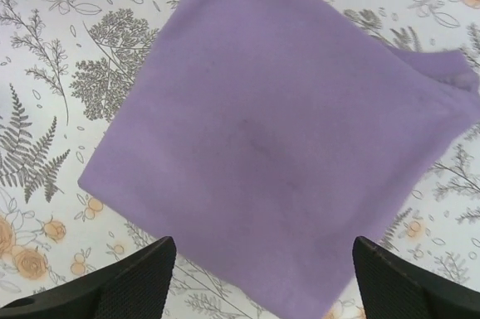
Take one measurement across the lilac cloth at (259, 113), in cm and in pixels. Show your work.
True size ≈ 23.5 cm
Opposite edges: (153, 45), (400, 205)
Size in the image = sqrt((400 - 153)^2 + (205 - 45)^2) = 294 px
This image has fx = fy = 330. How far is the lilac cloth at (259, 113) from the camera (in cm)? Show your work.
Distance from the camera = focal length * true size / size in the image = 330 * 23.5 / 294 = 26.4 cm
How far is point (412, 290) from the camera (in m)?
0.090
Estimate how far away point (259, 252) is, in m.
0.276
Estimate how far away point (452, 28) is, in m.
0.246
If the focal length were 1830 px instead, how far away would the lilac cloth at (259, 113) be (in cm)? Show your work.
Distance from the camera = focal length * true size / size in the image = 1830 * 23.5 / 294 = 146.3 cm
